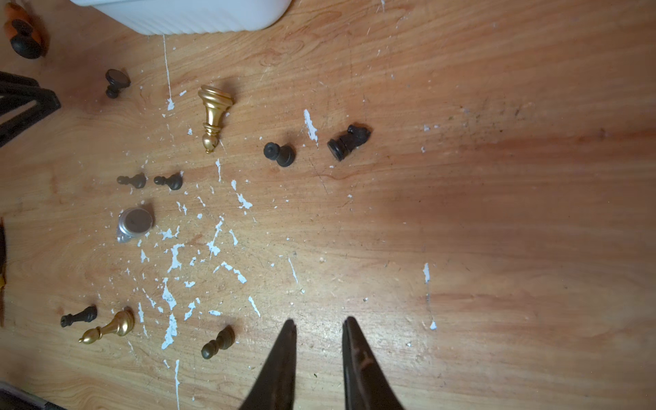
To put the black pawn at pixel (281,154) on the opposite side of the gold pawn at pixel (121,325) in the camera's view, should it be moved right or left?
left
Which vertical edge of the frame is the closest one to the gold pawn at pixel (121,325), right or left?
left
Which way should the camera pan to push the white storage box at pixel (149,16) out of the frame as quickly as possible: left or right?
right
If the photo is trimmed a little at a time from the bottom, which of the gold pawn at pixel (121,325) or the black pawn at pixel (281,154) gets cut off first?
the gold pawn
